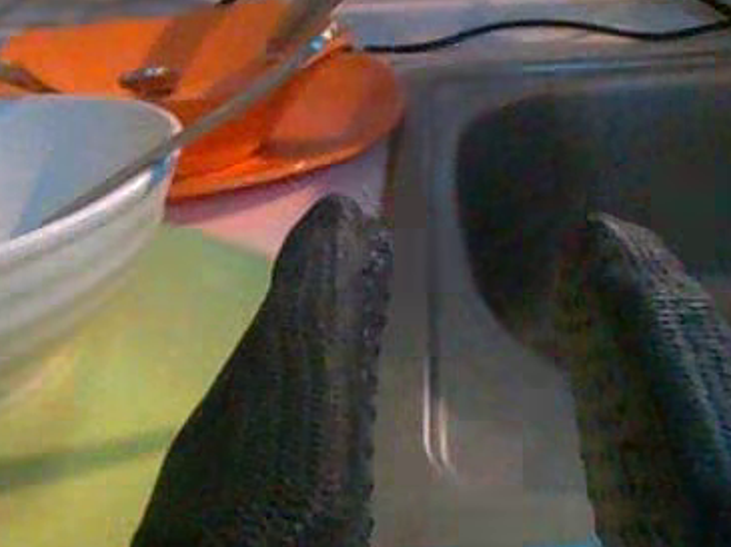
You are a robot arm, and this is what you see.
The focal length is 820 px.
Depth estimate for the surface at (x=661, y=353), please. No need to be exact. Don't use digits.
Sixty-nine millimetres.
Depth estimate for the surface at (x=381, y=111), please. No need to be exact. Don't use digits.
Four hundred forty-eight millimetres.
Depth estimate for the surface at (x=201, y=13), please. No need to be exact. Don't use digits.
Four hundred seventy-six millimetres.
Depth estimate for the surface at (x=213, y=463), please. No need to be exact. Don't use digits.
Sixty-five millimetres.
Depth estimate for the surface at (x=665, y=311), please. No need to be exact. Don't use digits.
Seventy-four millimetres.
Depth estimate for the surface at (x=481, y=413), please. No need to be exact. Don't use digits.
Two hundred twenty-two millimetres.
